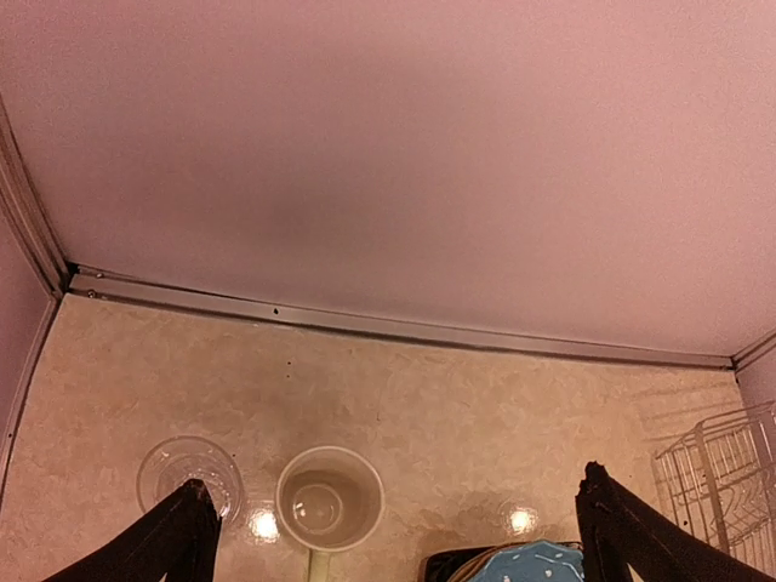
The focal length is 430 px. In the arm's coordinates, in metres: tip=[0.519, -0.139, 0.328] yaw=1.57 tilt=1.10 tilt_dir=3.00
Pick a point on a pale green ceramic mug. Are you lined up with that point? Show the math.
Pale green ceramic mug: at (330, 496)
Where the gripper would land, going straight down: (300, 543)
Offset right in the picture ≈ 0.027 m
Offset up in the picture ≈ 0.048 m
Picture right, in the arm's axes = (cos(yaw), sin(yaw)) = (cos(1.57), sin(1.57)) = (0.001, 1.000)
Picture up, in the arm's axes = (-sin(yaw), cos(yaw)) = (-1.000, 0.001)
Move = offset right · picture right + offset up · picture up = 0.027 · (0.001, 1.000) + 0.048 · (-1.000, 0.001) = (-0.048, 0.027) m
Target = tip + move = (0.519, -0.139) + (-0.048, 0.027) = (0.471, -0.112) m
Distance to move = √((-0.048)² + 0.027²) = 0.055 m
Lined up (within 0.02 m)? 0.055 ≥ 0.02, so no
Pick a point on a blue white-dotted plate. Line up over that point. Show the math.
Blue white-dotted plate: at (540, 560)
Where the gripper would land, going straight down: (300, 543)
Offset right in the picture ≈ 0.217 m
Offset up in the picture ≈ -0.027 m
Picture right, in the arm's axes = (cos(yaw), sin(yaw)) = (cos(1.57), sin(1.57)) = (0.001, 1.000)
Picture up, in the arm's axes = (-sin(yaw), cos(yaw)) = (-1.000, 0.001)
Move = offset right · picture right + offset up · picture up = 0.217 · (0.001, 1.000) + (-0.027) · (-1.000, 0.001) = (0.027, 0.217) m
Target = tip + move = (0.519, -0.139) + (0.027, 0.217) = (0.546, 0.078) m
Distance to move = √(0.027² + 0.217²) = 0.219 m
Already lined up (within 0.02 m)? 0.219 ≥ 0.02, so no
